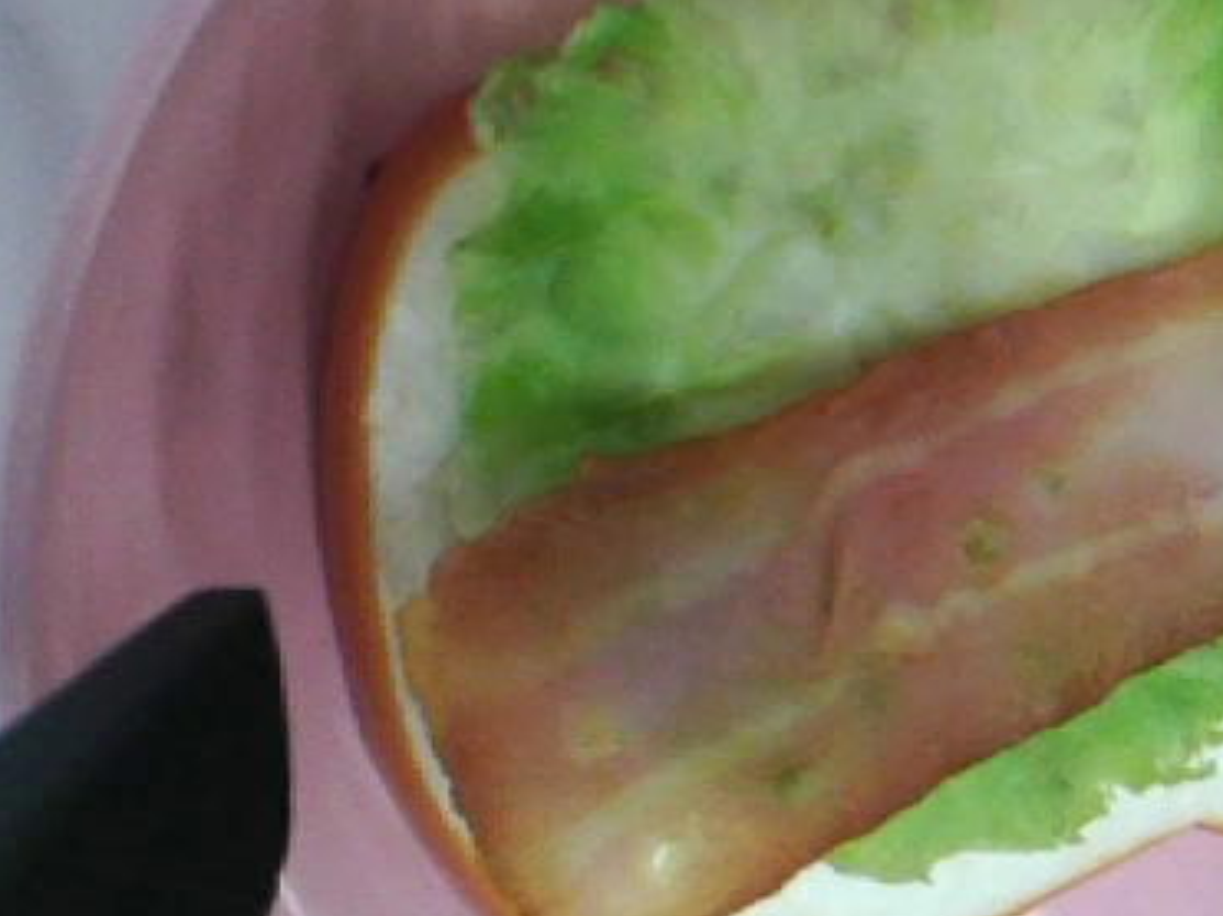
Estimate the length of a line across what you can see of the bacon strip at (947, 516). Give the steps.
Actual size ≈ 4.3 cm
Edges: (874, 369), (1051, 723)
Size in pixels = √((1051 - 874)² + (723 - 369)²) = 396 px
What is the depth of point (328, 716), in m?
0.168
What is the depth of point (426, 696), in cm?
14.9
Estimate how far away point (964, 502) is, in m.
0.168
